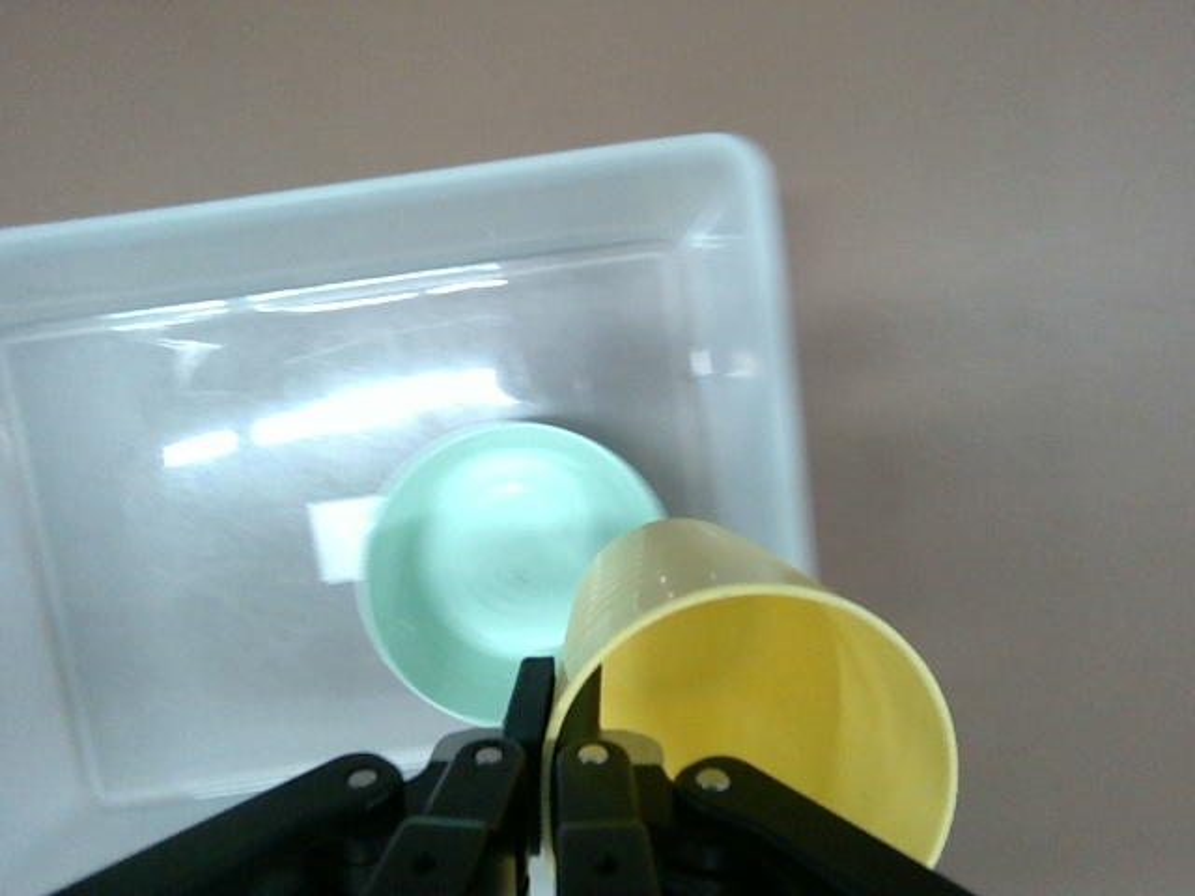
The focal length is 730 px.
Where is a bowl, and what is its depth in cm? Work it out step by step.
Position in the image: (492, 551)
Edges: (394, 673), (576, 433)
Size in pixels = √((576 - 394)² + (673 - 433)²) = 301 px
True size ≈ 12.2 cm
Depth = focal length · true size / size in pixels = 730 · 12.2 / 301 = 29.6 cm
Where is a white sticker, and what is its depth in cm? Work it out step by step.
Position in the image: (337, 544)
Edges: (342, 501), (352, 581)
Size in pixels = √((352 - 342)² + (581 - 501)²) = 81 px
True size ≈ 3.6 cm
Depth = focal length · true size / size in pixels = 730 · 3.6 / 81 = 32.4 cm
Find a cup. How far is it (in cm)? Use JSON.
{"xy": [766, 702], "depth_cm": 19.9}
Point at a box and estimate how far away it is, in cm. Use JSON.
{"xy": [747, 245], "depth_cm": 22.7}
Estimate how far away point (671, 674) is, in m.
0.218
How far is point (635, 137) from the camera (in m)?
0.308
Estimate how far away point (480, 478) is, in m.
0.319
